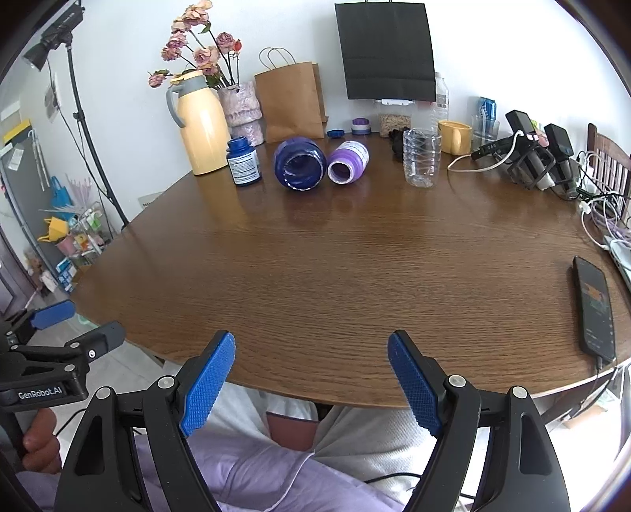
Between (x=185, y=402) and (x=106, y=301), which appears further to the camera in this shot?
(x=106, y=301)

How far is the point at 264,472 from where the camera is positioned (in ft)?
0.509

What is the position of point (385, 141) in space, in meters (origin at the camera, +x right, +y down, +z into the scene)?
(0.201, -0.348, 0.590)

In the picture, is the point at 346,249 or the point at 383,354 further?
the point at 346,249

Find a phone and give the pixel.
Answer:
[596,307]

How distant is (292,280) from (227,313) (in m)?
0.075

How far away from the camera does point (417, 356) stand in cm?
8.3

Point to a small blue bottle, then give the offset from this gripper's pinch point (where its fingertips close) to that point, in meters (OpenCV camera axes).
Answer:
[243, 162], offset (-0.137, -0.242, 0.301)

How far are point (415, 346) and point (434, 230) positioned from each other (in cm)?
23.4

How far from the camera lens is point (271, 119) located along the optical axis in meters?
0.700

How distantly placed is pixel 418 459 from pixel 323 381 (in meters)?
0.165

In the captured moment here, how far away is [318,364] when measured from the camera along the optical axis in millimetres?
180

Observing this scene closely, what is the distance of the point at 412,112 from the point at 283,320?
757 millimetres

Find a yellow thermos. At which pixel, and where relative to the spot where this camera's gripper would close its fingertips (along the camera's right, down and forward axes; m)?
(199, 122), offset (-0.300, -0.419, 0.380)

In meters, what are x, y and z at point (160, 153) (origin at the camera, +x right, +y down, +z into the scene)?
(-0.742, -0.556, 0.917)

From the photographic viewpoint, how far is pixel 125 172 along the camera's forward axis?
3.373 feet

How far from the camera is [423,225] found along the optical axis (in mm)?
290

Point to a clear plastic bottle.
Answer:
(421, 158)

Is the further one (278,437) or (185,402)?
(278,437)

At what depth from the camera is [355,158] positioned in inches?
14.48

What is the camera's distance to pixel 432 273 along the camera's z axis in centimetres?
22.8
